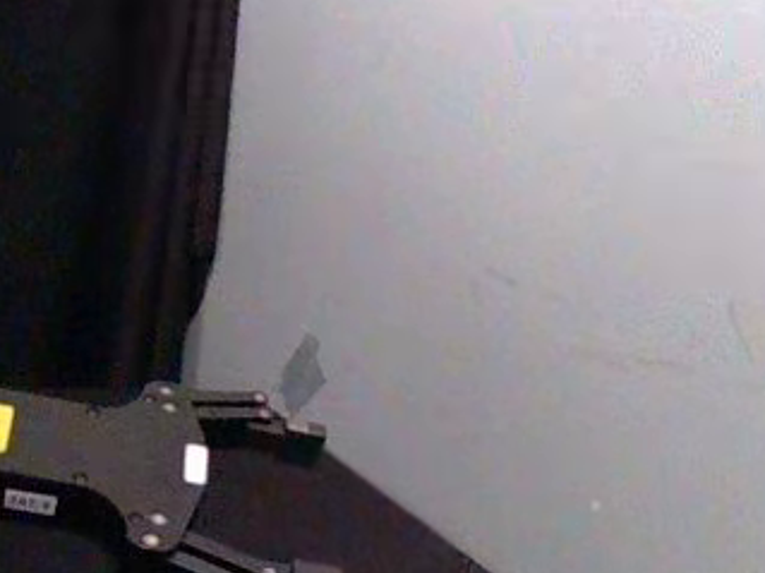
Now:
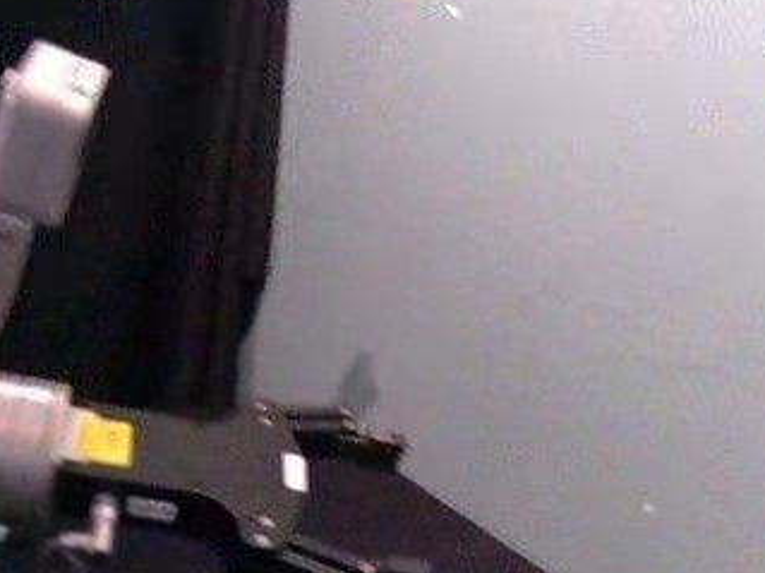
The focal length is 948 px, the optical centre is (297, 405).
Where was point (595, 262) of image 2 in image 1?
[547, 245]
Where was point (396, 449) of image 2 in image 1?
[317, 440]
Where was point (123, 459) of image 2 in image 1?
[0, 446]
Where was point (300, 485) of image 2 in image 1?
[201, 479]
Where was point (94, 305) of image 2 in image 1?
[33, 281]
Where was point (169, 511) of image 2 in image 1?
[49, 506]
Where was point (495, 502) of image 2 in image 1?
[438, 496]
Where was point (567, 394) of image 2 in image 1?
[514, 384]
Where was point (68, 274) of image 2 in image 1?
[5, 248]
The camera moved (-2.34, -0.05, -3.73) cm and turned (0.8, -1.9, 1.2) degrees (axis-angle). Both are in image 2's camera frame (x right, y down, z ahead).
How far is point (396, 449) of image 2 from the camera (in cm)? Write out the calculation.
Match in image 1: (317, 440)
Lens distortion: small
With the camera's turn undone = (317, 440) rotated by (-0.8, 1.9, -1.2) degrees = (349, 453)
Disparity in x = 349 − 396 = -47 px
Pixels from centre = 349 − 297 = 52 px
Depth = (focal length × move right − pixels from centre × move ahead) ÷ disparity = (948 × (-2.34) − 52 × (-3.73)) ÷ (-47) = (-2218.32 − (-193.96)) ÷ (-47) = -2024.36 ÷ (-47) = 43.1 cm
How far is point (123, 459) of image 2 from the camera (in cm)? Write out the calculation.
Match in image 1: (0, 446)
Lens distortion: small
With the camera's turn undone = (0, 446) rotated by (-0.8, 1.9, -1.2) degrees = (35, 465)
Disparity in x = 35 − 123 = -88 px
Pixels from centre = 35 − 297 = -262 px
Depth = (focal length × move right − pixels from centre × move ahead) ÷ disparity = (948 × (-2.34) − (-262) × (-3.73)) ÷ (-88) = (-2218.32 − 977.26) ÷ (-88) = -3195.58 ÷ (-88) = 36.3 cm
